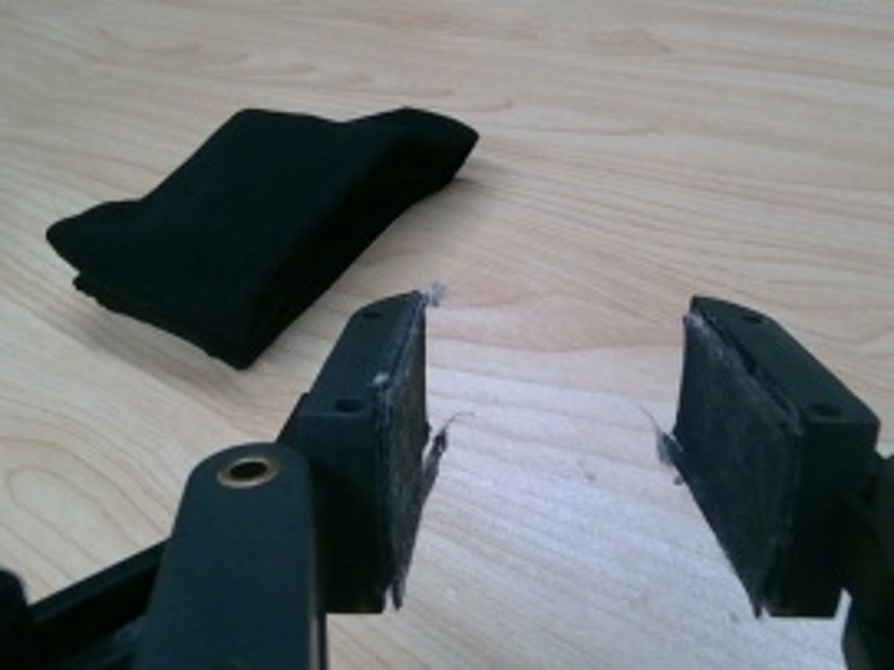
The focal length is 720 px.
The estimated length of the black fabric is 5.1 inches.
